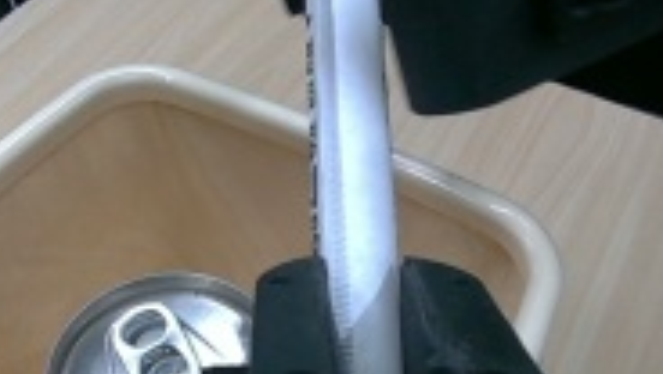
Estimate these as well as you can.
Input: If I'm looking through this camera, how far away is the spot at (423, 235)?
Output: 24.0 cm.
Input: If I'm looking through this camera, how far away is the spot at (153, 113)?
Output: 25.7 cm.
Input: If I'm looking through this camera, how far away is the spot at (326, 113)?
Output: 12.0 cm.
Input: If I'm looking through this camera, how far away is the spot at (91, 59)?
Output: 49.8 cm.
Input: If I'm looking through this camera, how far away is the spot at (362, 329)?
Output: 9.6 cm.
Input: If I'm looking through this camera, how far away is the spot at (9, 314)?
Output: 23.9 cm.
